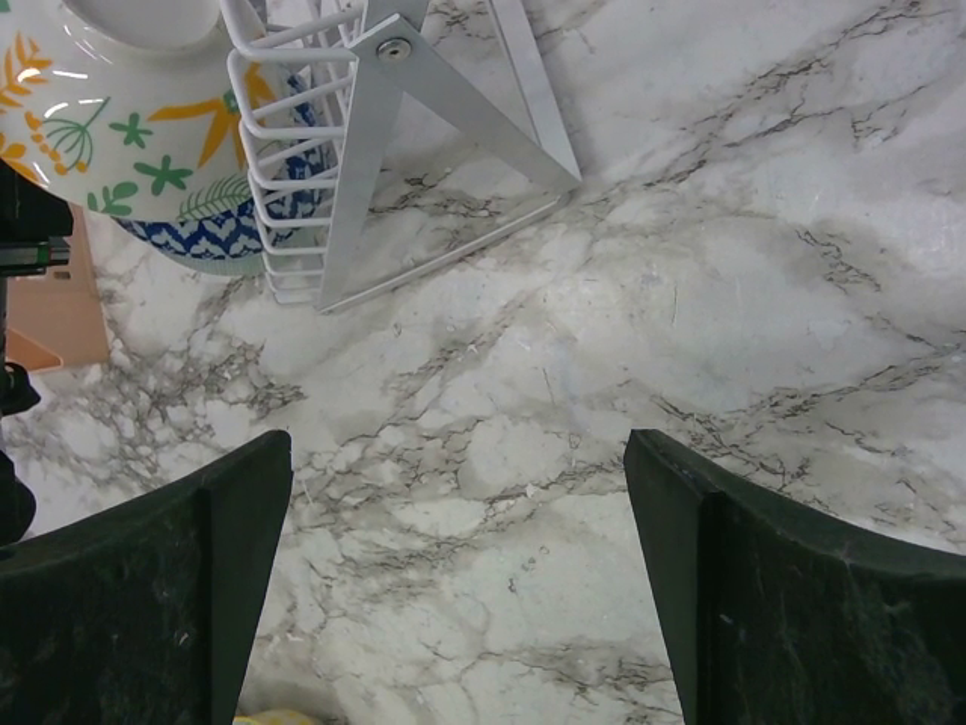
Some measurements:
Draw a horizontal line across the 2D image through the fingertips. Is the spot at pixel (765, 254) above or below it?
above

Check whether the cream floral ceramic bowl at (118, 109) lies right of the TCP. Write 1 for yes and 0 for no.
0

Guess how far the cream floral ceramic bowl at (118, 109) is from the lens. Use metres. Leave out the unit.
0.200

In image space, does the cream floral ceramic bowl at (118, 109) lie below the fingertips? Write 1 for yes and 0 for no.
0

